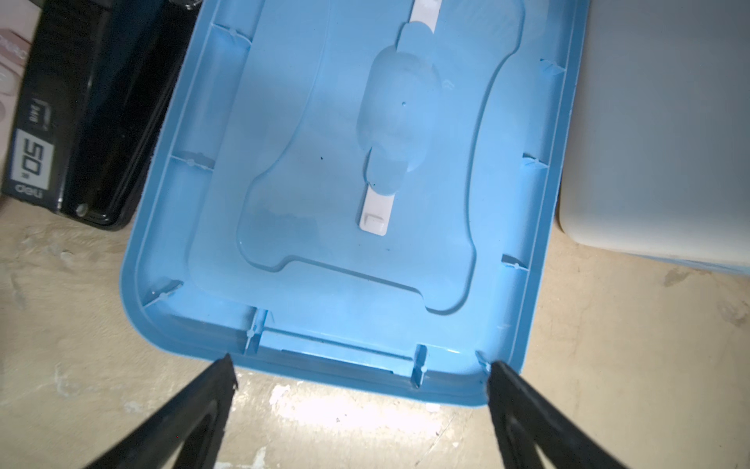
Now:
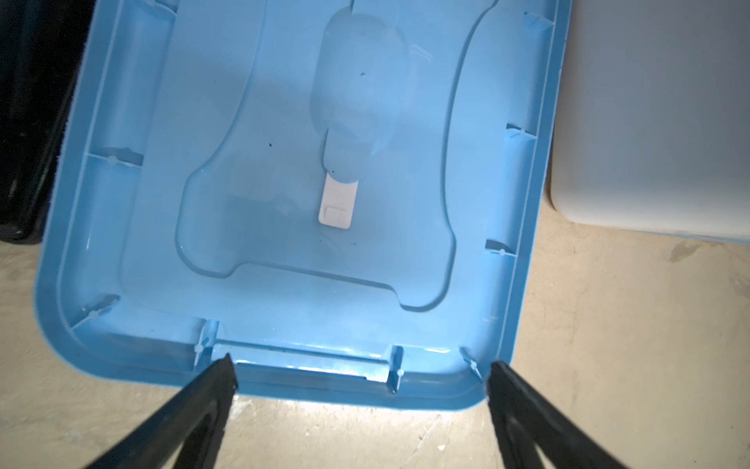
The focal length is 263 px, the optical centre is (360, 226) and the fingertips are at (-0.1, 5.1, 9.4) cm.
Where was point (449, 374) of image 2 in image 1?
[466, 375]
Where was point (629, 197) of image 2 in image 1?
[629, 223]
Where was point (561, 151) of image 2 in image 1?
[569, 180]
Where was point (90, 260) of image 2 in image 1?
[162, 248]
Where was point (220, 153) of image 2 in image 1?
[280, 161]
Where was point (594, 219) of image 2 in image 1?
[598, 242]
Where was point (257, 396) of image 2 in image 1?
[296, 381]
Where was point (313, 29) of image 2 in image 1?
[363, 62]
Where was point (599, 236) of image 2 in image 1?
[601, 258]
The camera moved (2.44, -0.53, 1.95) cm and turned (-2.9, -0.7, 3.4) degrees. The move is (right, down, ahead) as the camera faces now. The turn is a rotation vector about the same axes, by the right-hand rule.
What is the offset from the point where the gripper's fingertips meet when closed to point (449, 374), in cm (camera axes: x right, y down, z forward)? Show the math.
Match in image 1: (466, 375)
Lens distortion: small
Corrected for the turn = (466, 375) rotated by (2.9, 0.7, -3.4) degrees = (475, 352)
Parallax in x = 475 - 449 = 26 px
Pixels from centre = 475 - 360 = 115 px
Depth = (focal length · move right - pixels from centre · move ahead) / parallax = (263 · 2.44 - 115 · 1.95) / 26 = (641.72 - 224.25) / 26 = 417.47 / 26 = 16.1 cm
Right of the camera ≈ 5.5 cm
Down from the camera ≈ 8.5 cm
From the fingertips = (right, down, depth) - fingertips = (5.5, 8.5, 16.1) - (-0.1, 5.1, 9.4) = (5.6, 3.4, 6.7) cm
If I closed now, would that point be between the fingertips? no
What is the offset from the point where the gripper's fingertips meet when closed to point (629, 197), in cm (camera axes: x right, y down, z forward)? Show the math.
Match in image 1: (629, 223)
Lens distortion: small
Corrected for the turn = (629, 223) rotated by (2.9, 0.7, -3.4) degrees = (636, 193)
Parallax in x = 636 - 629 = 7 px, too small to triangulate
Depth ≈ 13.8 cm
Right of the camera = (x - centre x) · depth / focal length = (629 - 360) · 13.8 / 263 = 14.1 cm
Down from the camera = (y - centre y) · depth / focal length = (197 - 226) · 13.8 / 263 = -1.5 cm
From the fingertips = (right, down, depth) - fingertips = (14.1, -1.5, 13.8) - (-0.1, 5.1, 9.4) = (14.2, -6.6, 4.4) cm
If I closed now, would that point be between the fingertips? no
